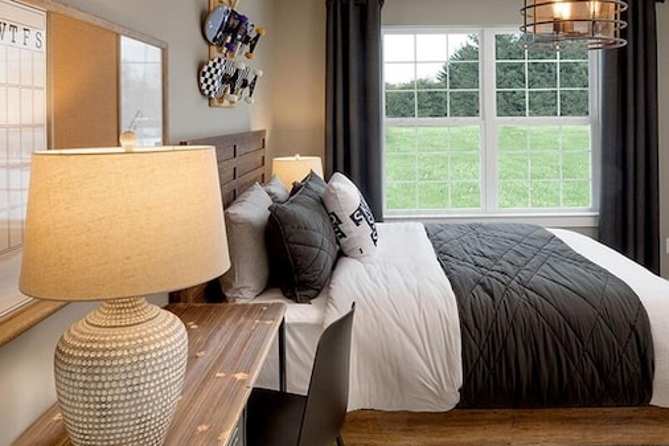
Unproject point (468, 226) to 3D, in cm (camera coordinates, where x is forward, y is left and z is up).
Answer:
(389, -83, -2)

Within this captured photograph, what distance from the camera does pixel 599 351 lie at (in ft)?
7.51

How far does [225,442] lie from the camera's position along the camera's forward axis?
123 cm

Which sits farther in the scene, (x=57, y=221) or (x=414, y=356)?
(x=414, y=356)

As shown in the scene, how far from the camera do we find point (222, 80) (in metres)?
3.14

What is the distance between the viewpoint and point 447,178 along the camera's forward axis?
5217mm

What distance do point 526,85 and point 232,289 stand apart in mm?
3461

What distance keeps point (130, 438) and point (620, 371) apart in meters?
1.81

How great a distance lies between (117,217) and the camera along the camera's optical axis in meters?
1.06

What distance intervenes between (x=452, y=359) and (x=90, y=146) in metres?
1.41

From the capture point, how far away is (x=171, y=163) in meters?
1.11

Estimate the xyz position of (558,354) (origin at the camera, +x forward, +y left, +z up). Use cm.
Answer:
(229, -82, -48)

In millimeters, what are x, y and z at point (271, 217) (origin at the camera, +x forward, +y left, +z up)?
(2564, 249, 21)

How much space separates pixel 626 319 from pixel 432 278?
0.74m

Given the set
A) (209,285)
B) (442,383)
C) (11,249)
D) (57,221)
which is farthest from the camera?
(209,285)

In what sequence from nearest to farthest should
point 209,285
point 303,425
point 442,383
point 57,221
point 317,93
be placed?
1. point 57,221
2. point 303,425
3. point 442,383
4. point 209,285
5. point 317,93

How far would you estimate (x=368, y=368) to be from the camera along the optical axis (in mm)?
2339

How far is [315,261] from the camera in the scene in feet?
8.43

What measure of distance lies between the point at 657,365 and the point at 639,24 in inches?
134

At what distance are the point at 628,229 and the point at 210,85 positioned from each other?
353 centimetres

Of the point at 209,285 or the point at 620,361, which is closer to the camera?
the point at 620,361

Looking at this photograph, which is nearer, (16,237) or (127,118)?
(16,237)

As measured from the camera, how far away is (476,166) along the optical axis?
205 inches
